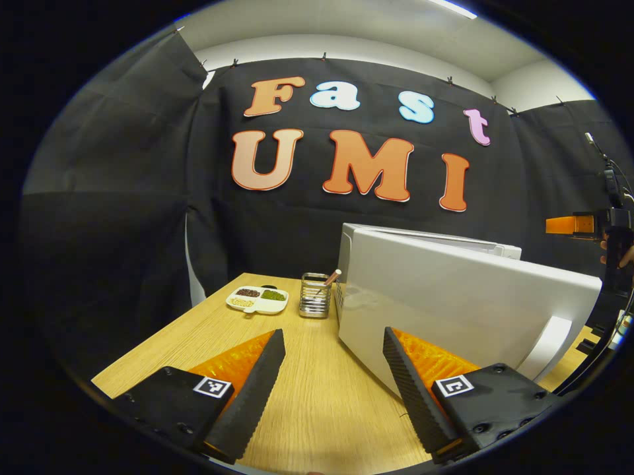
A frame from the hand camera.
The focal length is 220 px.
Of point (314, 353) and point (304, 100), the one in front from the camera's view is point (314, 353).
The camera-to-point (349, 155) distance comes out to 81.6cm.
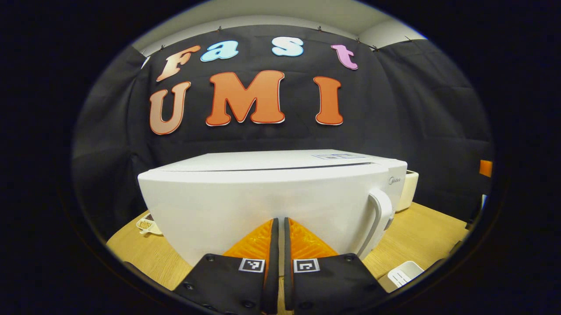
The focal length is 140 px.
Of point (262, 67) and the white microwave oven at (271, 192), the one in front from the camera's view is the white microwave oven at (271, 192).
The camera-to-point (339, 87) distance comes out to 66.2cm.
